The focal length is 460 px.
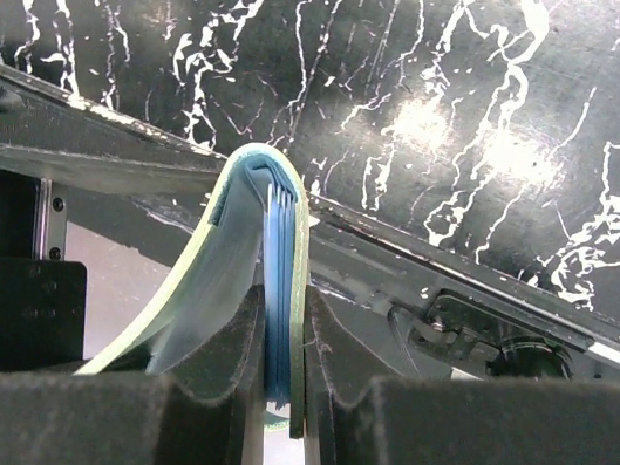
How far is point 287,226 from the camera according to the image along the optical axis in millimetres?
116

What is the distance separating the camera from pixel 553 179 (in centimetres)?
33.3

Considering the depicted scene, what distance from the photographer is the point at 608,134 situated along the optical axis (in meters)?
0.31

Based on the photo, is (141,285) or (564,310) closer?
(564,310)

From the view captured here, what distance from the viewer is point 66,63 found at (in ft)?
1.25

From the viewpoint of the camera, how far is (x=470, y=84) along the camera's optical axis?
317 mm

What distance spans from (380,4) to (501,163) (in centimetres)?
14.0

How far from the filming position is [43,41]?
0.38m

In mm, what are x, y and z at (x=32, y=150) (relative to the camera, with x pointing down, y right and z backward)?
(-23, -78, -125)

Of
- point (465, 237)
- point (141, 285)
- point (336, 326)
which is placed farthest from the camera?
point (141, 285)

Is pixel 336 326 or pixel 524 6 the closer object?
pixel 336 326

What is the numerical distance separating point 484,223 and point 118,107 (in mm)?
317

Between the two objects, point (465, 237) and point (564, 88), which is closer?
point (564, 88)

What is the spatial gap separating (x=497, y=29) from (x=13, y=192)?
290mm

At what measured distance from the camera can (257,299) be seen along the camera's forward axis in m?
0.13

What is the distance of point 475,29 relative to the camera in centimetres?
30.1

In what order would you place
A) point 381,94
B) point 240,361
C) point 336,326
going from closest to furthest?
point 240,361
point 336,326
point 381,94

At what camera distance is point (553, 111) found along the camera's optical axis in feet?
1.03

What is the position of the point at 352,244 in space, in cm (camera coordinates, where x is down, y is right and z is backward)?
(1.0, 3.6, -40.2)

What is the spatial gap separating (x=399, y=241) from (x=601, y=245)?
14.8 centimetres

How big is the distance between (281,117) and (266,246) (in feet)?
0.85

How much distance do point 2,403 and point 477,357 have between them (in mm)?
436

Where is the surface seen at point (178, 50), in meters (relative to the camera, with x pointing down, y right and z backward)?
(-0.141, -0.102, -0.353)
